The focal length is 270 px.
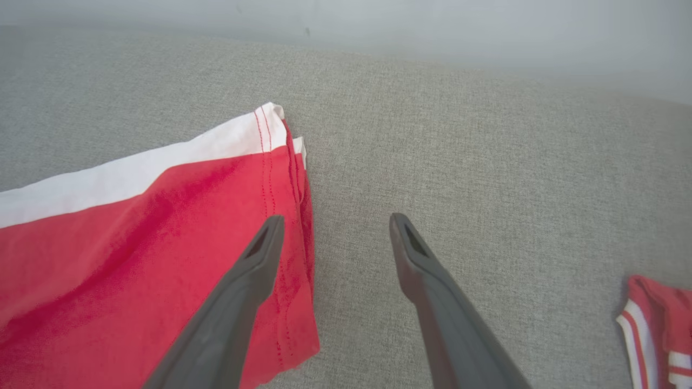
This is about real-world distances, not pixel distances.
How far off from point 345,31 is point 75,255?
0.362 m

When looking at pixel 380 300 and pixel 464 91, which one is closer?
pixel 380 300

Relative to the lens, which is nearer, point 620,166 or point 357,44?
point 620,166

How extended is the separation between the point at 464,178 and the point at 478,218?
0.029 meters

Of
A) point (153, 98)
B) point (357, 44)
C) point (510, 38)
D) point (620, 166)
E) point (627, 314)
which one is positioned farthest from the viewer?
point (357, 44)

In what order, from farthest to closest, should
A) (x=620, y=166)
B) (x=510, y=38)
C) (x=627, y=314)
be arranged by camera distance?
(x=510, y=38) → (x=620, y=166) → (x=627, y=314)

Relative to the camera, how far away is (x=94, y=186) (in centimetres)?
18.5

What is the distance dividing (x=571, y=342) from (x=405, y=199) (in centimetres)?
12.6

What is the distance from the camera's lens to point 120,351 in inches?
5.54

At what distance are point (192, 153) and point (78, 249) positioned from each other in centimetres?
9.4

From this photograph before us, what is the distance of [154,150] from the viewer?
196mm

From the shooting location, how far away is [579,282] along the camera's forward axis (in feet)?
0.508

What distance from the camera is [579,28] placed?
0.902 ft

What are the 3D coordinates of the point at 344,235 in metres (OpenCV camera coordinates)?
(-0.002, 0.014, 0.170)

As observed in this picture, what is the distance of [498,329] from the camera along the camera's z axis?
14.9 cm

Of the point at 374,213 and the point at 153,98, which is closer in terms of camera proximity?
the point at 374,213

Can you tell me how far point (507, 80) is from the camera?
21.5 centimetres

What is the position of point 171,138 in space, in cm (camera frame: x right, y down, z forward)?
(-14.0, -6.1, 20.5)

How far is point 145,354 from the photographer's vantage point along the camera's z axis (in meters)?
0.140

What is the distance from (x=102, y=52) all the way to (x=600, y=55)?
55.2 cm

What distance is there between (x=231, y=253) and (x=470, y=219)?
152 millimetres

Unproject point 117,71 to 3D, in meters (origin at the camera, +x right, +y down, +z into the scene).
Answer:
(-0.221, -0.137, 0.241)

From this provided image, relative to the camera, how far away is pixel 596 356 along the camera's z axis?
142 mm
